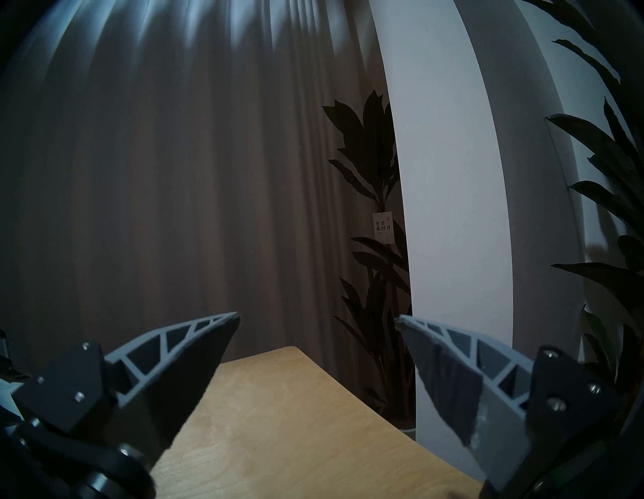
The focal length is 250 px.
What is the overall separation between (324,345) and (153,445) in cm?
111.1

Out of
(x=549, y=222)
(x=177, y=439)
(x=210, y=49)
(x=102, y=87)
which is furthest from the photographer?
(x=210, y=49)

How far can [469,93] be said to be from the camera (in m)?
0.350

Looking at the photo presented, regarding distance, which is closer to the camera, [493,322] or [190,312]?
[493,322]

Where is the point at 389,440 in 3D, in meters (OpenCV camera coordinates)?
(0.076, 0.209, 0.237)

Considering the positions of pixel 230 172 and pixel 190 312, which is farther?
pixel 230 172

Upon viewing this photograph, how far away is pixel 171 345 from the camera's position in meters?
0.075

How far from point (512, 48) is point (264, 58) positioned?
107.8 centimetres

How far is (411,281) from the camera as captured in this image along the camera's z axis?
0.502 m

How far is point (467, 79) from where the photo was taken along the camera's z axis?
0.347 metres

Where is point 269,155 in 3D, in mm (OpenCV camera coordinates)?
(-211, -393, 1029)

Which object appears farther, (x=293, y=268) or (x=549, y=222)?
(x=293, y=268)

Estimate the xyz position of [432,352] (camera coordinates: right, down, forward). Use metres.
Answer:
(0.040, 0.037, 0.082)

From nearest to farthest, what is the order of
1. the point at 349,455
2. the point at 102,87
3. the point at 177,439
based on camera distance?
the point at 349,455 < the point at 177,439 < the point at 102,87

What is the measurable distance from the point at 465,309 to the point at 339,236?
0.793m

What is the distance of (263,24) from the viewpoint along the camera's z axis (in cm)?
104.6

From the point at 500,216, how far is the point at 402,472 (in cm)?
35.3

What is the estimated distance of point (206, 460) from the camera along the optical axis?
8.64 inches

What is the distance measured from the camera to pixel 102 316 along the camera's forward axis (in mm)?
727

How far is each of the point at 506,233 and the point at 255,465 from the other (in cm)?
43.5

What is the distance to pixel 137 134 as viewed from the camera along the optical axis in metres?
0.808

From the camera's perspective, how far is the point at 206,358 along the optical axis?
0.265 feet

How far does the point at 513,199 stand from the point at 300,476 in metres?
0.440
